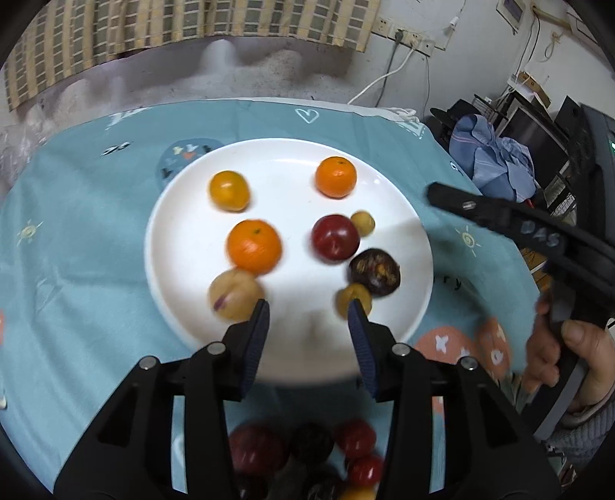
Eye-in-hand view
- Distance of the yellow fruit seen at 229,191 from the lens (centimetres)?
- 19.9 cm.
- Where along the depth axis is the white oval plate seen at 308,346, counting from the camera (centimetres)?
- 16.4 cm.
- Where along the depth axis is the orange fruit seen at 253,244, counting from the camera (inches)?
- 6.6 in.
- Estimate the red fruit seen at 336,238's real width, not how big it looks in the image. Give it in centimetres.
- 3.8 cm.
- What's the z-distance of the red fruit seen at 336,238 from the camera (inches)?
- 7.4 in.
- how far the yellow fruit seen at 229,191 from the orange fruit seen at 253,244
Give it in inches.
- 2.5 in.
